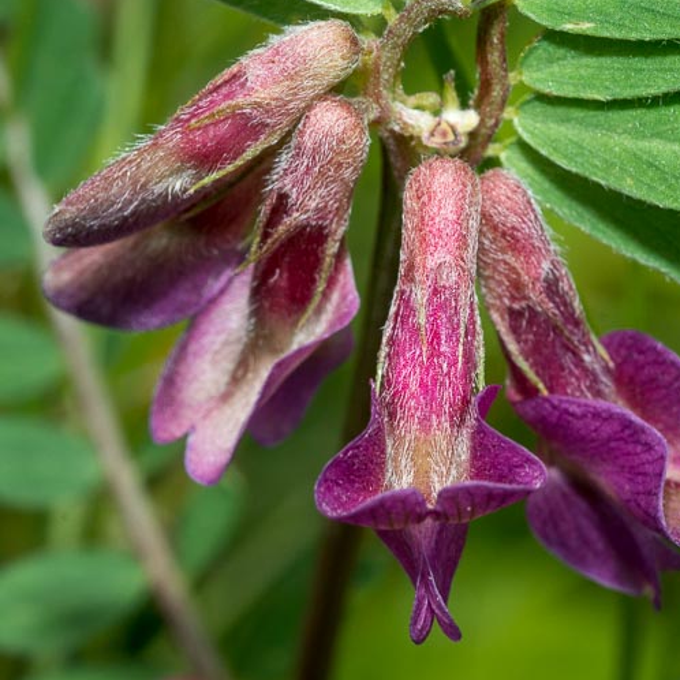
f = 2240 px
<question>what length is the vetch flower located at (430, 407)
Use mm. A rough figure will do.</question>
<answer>18</answer>
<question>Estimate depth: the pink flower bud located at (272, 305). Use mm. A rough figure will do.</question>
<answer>91</answer>
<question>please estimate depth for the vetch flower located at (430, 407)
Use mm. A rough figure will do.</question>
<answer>83</answer>
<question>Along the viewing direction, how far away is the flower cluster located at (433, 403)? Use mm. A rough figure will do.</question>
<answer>84</answer>
